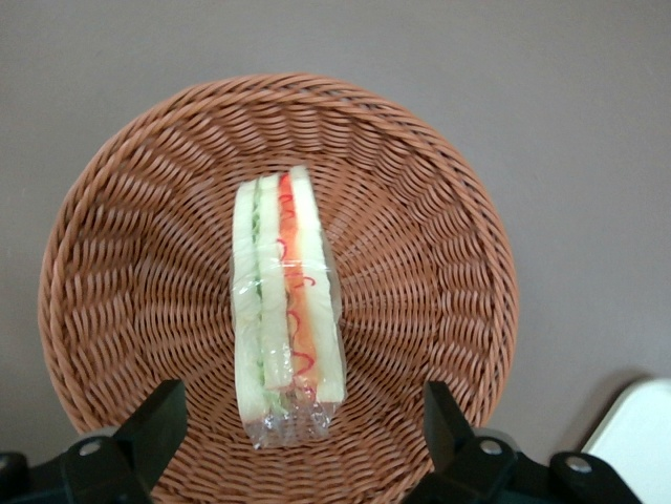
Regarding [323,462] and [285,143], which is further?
[323,462]

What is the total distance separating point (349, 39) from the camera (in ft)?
0.926

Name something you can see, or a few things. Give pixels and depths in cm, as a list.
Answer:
- sandwich [284, 305]: 19.9 cm
- round reddish-brown wicker basket [419, 210]: 27.9 cm
- cream tray [642, 431]: 32.7 cm

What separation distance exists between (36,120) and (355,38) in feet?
0.749

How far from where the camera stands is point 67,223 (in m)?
0.237

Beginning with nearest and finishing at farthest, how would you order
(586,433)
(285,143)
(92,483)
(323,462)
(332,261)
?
(92,483)
(332,261)
(285,143)
(323,462)
(586,433)

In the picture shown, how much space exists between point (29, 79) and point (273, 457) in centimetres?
31.4

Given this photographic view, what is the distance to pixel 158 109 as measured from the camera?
0.749ft

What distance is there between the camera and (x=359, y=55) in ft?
0.931

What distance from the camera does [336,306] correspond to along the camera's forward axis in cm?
20.8

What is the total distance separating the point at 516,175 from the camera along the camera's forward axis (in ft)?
0.982

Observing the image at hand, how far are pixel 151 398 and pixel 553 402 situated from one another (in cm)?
30.9

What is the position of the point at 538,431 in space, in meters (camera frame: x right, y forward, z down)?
(0.161, 0.325, 0.139)

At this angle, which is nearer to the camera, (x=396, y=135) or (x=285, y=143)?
(x=396, y=135)

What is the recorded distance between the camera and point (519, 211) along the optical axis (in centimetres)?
30.3

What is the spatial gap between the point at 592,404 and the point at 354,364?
0.198 meters

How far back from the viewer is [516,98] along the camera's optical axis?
0.292 metres

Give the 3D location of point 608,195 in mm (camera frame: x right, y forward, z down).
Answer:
(203, 304, -46)
